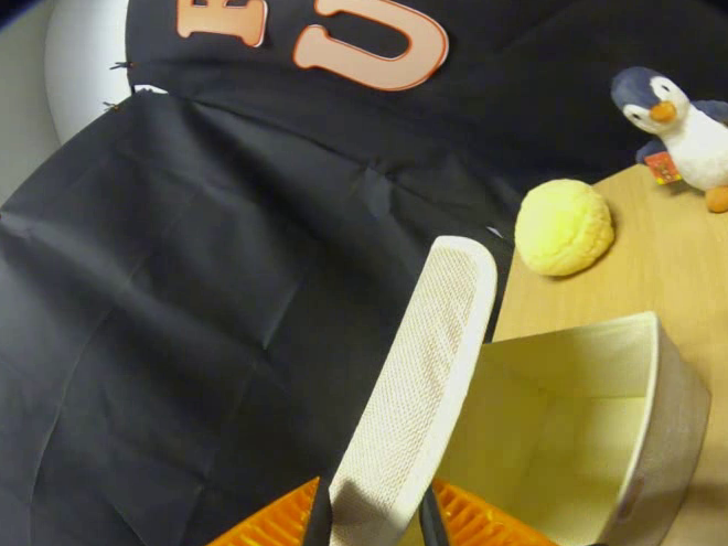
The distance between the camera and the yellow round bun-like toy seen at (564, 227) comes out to 446 mm.
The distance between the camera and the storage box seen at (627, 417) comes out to 271 mm.
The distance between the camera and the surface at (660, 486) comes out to 136 mm.
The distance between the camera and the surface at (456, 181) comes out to 924 mm.
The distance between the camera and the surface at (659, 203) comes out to 399 mm.
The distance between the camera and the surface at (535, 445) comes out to 353 mm.
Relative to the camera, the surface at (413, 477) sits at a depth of 107 mm.
